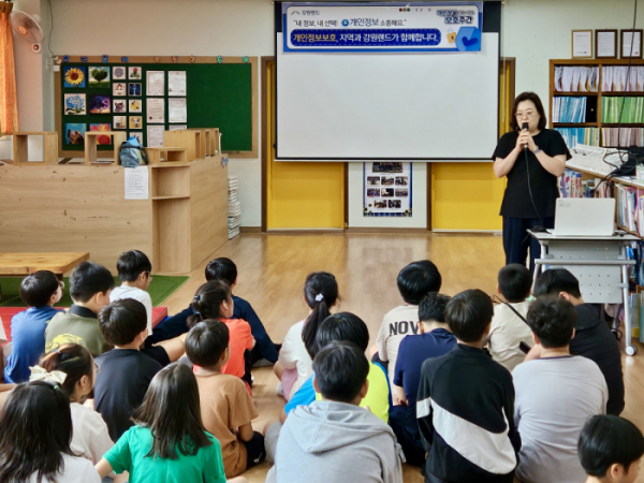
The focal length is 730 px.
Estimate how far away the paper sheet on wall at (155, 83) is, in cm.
868.8
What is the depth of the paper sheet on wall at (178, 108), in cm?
871.9
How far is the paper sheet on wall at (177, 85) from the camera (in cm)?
868.0
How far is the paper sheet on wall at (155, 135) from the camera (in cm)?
877.3
